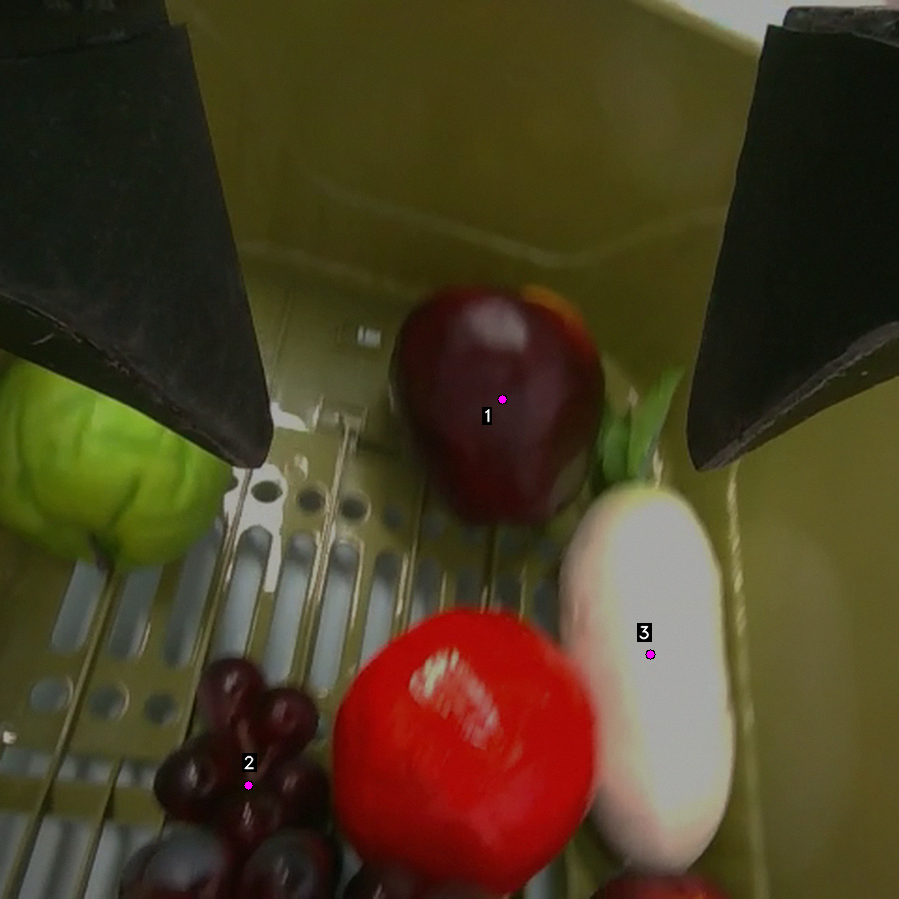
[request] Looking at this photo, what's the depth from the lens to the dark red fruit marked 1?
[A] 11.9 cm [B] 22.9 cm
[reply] B
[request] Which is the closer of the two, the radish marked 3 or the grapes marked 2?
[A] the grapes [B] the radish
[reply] A
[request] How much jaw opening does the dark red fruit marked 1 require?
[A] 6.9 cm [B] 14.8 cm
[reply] A
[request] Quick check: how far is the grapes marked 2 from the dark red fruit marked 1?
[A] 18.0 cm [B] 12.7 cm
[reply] B
